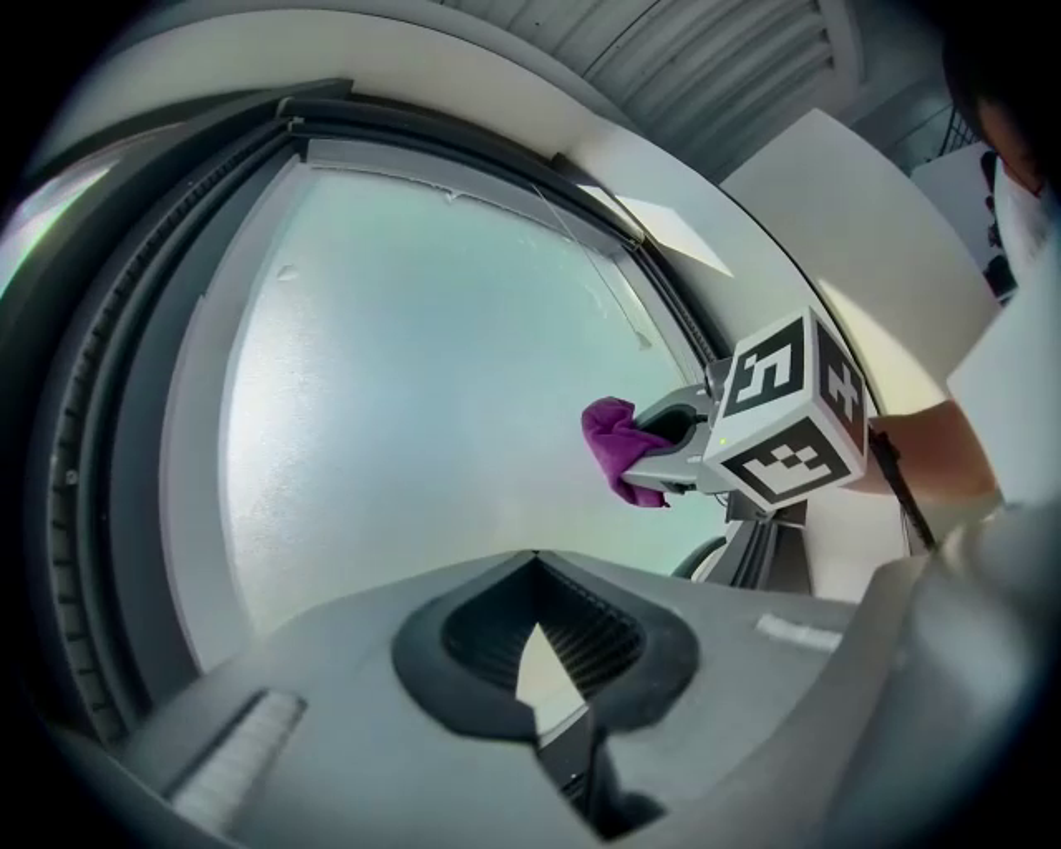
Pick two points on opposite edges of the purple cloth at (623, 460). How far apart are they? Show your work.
True size ≈ 5.3 cm
Edge pixels: (607, 477), (649, 435)
Apparent size = √((649 − 607)² + (477 − 435)²) = 59 px
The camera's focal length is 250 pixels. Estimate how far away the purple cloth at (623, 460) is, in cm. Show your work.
Distance from the camera = focal length × true size / apparent size = 250 × 5.3 / 59 = 22.5 cm
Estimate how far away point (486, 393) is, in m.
0.23
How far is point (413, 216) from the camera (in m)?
0.27
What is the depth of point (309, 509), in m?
0.12
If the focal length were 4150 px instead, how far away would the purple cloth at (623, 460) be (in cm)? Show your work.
Distance from the camera = focal length × true size / apparent size = 4150 × 5.3 / 59 = 372.8 cm
